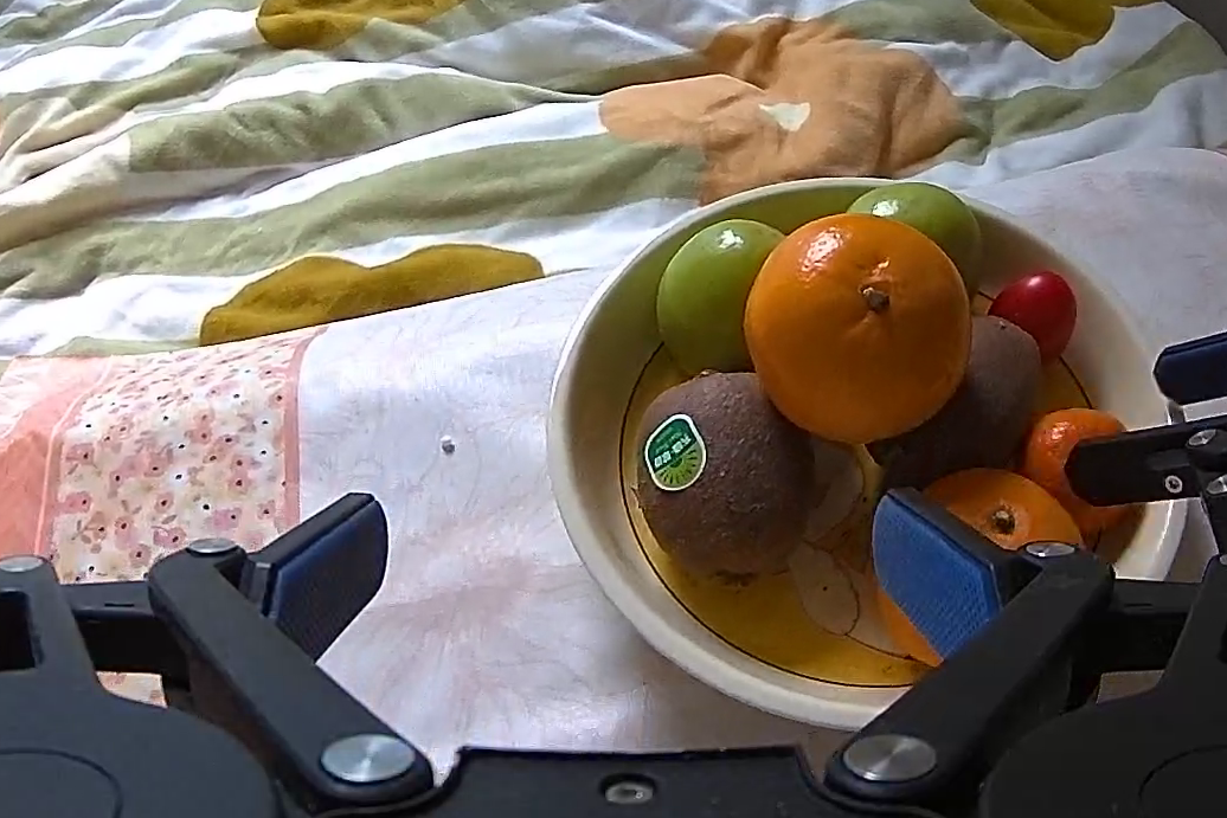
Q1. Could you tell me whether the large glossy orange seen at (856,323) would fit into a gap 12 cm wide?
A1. Yep

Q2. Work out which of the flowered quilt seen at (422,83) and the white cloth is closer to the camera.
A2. The white cloth

